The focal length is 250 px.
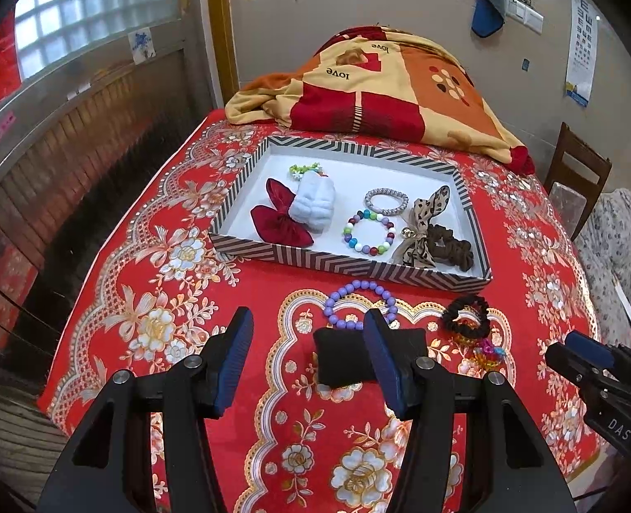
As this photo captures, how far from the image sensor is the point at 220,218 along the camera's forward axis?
0.287 metres

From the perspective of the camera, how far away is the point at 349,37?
53.7cm

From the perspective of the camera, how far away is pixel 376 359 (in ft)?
0.311

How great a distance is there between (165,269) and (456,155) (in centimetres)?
57.3

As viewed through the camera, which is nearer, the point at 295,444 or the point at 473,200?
the point at 295,444

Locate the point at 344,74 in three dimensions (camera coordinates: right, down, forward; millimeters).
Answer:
(70, -421, 478)

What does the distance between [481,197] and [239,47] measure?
0.861m

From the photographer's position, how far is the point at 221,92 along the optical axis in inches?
27.14

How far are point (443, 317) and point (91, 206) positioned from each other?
0.601m

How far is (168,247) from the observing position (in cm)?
29.7

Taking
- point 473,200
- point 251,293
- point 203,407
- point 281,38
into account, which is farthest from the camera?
point 281,38

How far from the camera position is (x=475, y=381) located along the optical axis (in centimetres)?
6.9

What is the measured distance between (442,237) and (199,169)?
1.326 feet

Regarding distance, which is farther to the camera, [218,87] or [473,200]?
[218,87]

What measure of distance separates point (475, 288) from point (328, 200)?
8.01 inches

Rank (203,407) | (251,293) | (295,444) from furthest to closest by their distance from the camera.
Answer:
(251,293), (295,444), (203,407)

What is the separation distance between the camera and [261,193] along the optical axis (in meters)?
0.353

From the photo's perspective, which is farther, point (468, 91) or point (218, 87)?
point (218, 87)

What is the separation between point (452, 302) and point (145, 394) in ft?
0.931

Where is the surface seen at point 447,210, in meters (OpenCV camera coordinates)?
(0.204, -0.070, 0.349)

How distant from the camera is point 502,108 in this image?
63.9cm

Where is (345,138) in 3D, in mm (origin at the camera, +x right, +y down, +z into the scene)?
(60, -231, 460)

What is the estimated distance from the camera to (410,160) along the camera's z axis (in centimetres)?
38.0
